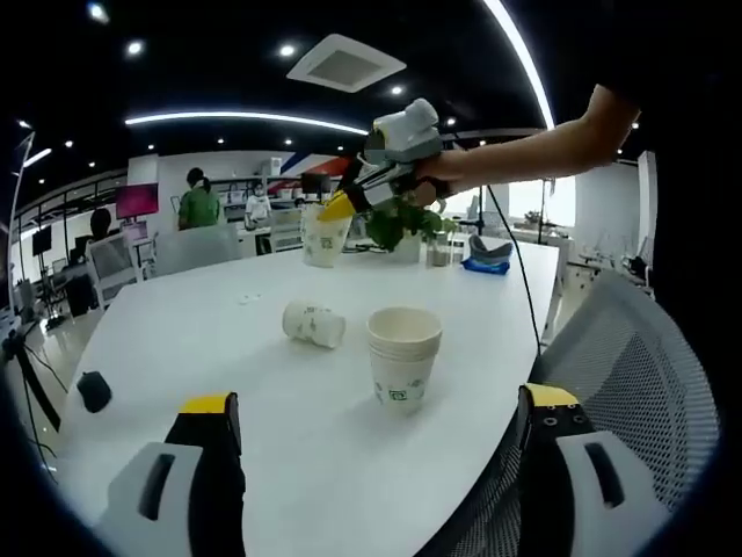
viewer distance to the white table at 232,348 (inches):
13.7
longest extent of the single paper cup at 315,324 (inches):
4.1
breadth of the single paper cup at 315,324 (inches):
2.4
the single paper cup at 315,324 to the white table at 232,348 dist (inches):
6.2
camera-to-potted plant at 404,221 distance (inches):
33.9
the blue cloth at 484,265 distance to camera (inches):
31.8
